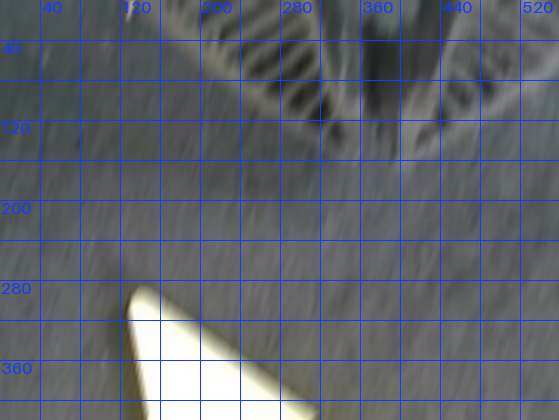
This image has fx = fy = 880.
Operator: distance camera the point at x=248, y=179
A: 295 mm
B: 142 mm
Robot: B
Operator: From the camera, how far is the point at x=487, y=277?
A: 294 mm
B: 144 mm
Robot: B
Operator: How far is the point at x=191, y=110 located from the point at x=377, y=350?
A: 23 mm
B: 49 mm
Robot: B
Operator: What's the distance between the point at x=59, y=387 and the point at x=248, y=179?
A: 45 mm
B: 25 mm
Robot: A
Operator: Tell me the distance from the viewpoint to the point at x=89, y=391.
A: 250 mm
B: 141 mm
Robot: B
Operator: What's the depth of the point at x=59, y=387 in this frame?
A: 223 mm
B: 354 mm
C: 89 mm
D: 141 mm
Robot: D
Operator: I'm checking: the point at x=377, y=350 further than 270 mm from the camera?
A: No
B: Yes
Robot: A
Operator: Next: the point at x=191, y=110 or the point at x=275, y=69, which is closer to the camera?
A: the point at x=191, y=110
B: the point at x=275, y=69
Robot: B
